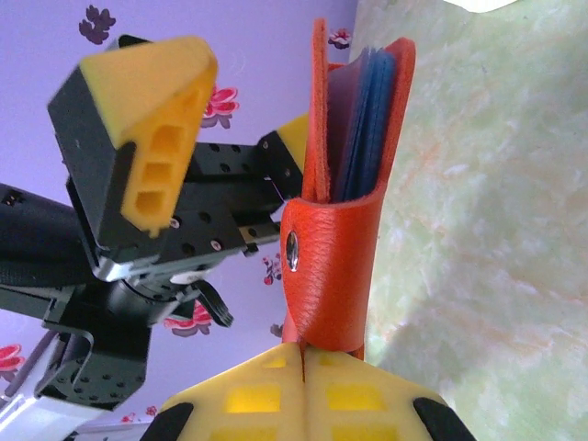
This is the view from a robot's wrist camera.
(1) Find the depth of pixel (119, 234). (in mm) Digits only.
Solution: 120
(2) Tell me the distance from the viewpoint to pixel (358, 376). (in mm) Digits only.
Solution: 72
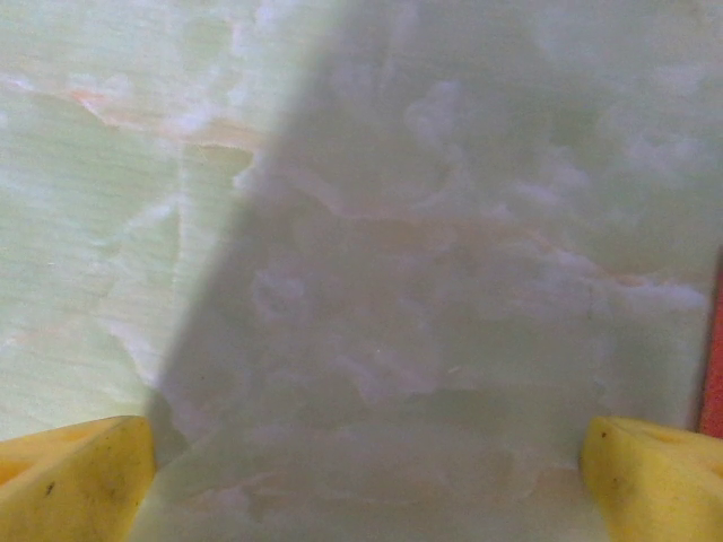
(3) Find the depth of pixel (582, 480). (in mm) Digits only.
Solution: 93
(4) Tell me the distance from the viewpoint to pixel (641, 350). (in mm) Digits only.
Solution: 94
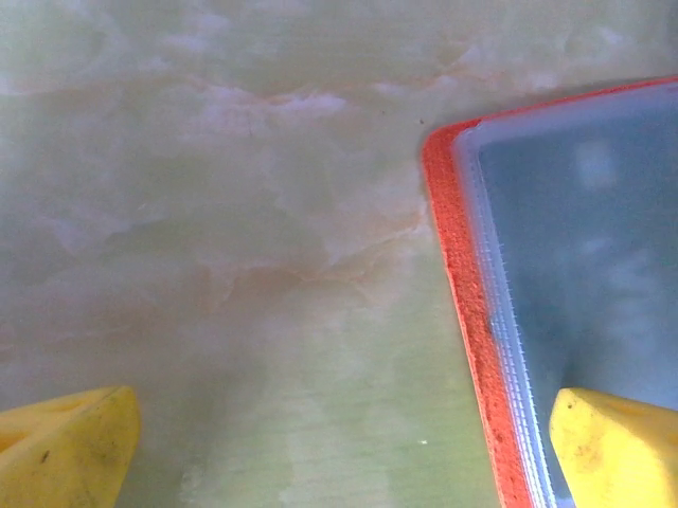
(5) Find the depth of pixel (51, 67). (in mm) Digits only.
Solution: 100
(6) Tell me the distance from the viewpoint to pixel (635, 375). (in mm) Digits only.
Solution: 103
